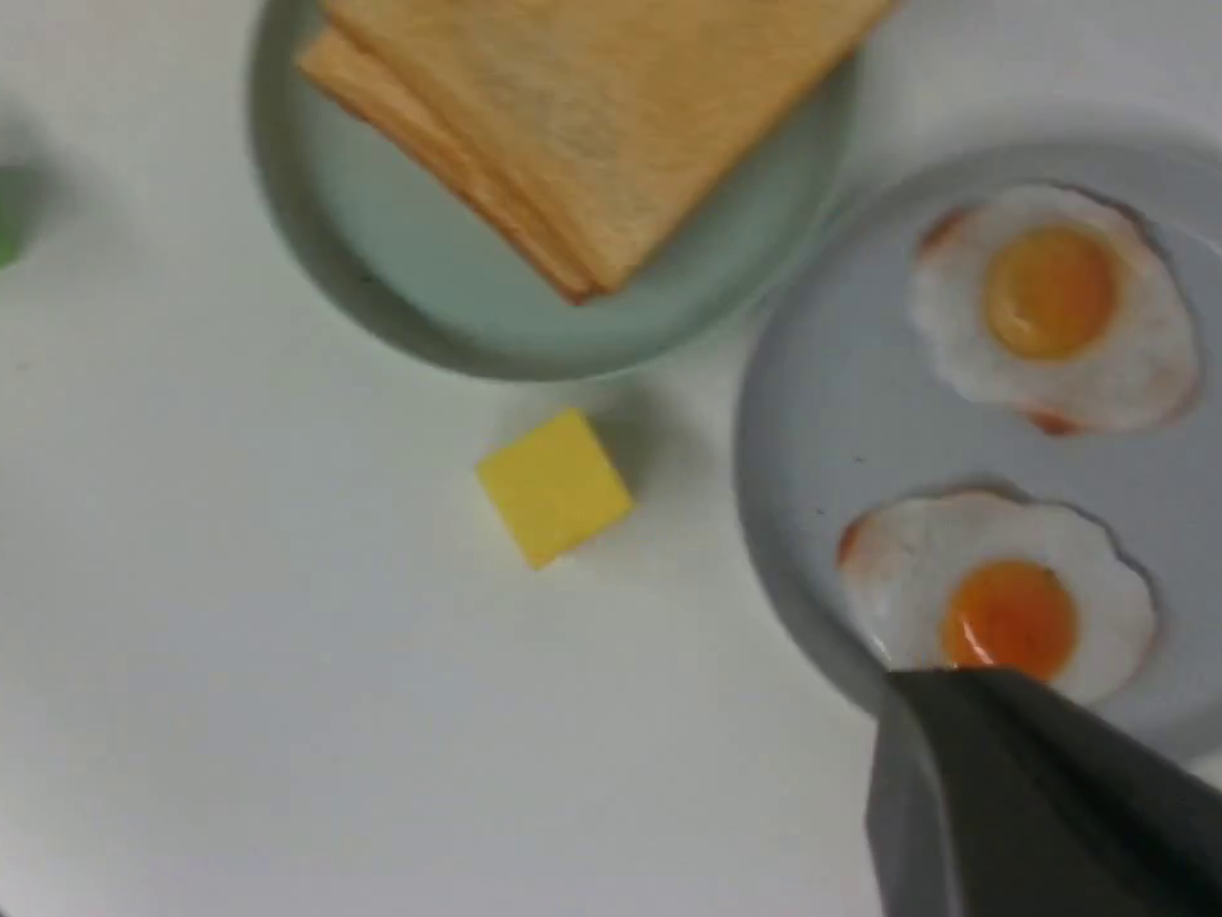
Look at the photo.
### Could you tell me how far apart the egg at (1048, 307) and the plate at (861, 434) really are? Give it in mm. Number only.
64

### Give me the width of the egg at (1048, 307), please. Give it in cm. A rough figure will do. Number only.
8

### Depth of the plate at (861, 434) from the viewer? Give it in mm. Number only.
353

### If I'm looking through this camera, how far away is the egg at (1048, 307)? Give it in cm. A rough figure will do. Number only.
34

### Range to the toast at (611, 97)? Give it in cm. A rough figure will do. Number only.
33

